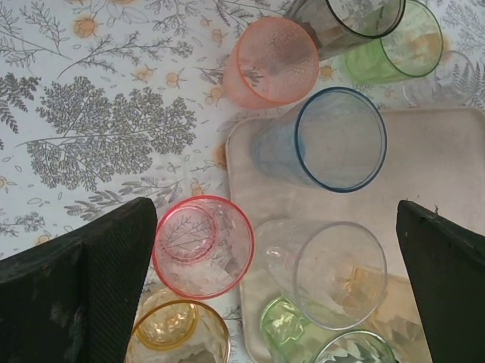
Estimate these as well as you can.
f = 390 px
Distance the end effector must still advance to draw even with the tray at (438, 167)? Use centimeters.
about 24.6 cm
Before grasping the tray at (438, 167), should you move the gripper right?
yes
